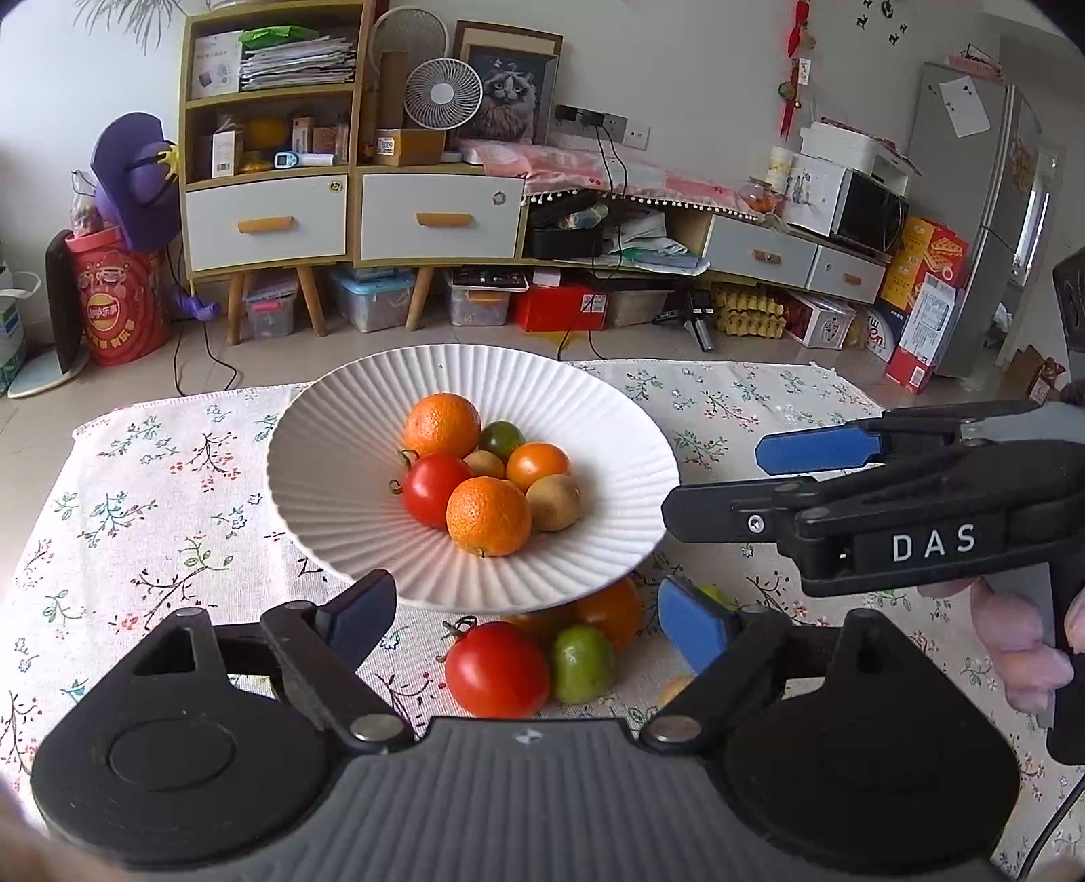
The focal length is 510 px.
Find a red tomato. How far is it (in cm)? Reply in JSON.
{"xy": [435, 488], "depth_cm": 22.5}
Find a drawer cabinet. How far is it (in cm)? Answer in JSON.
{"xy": [354, 216], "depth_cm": 90.6}
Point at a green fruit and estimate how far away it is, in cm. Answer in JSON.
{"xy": [583, 663], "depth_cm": 17.4}
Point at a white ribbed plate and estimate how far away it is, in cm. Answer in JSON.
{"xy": [327, 476], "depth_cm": 22.9}
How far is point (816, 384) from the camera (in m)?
0.47
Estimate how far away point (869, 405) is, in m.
0.45
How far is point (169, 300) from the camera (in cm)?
96.0
